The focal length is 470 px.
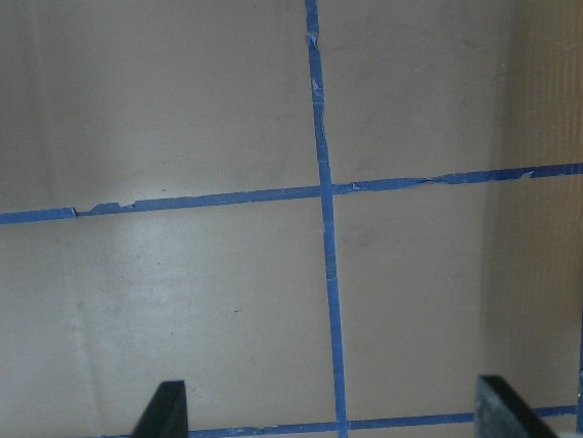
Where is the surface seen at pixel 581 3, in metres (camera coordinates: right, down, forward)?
(0.240, -0.178, 0.384)

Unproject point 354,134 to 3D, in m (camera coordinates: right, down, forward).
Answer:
(0.055, -0.074, 0.412)

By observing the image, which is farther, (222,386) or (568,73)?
(222,386)

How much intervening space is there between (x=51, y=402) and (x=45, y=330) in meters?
0.079

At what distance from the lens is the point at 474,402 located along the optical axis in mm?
463

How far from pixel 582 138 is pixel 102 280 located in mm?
452

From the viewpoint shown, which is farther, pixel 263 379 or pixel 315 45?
pixel 263 379

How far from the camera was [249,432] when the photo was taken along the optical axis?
1.569 ft

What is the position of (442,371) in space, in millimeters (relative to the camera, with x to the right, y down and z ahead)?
(146, 148, 457)

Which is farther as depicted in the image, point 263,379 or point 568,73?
point 263,379

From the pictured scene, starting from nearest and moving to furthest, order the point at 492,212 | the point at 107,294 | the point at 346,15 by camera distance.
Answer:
the point at 346,15 → the point at 492,212 → the point at 107,294

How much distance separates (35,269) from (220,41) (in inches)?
10.75

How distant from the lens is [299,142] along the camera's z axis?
415 millimetres

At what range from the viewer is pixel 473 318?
445 millimetres

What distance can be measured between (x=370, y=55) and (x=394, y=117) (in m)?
0.055

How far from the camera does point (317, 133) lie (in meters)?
0.413

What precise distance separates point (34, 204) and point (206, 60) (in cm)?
20.5

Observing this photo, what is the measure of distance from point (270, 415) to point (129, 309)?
0.174 metres

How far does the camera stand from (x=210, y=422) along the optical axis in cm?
47.7

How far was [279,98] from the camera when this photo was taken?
0.408 metres

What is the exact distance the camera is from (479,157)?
0.413 m

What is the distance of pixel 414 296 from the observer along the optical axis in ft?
1.449

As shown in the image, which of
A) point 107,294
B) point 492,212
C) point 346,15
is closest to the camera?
point 346,15
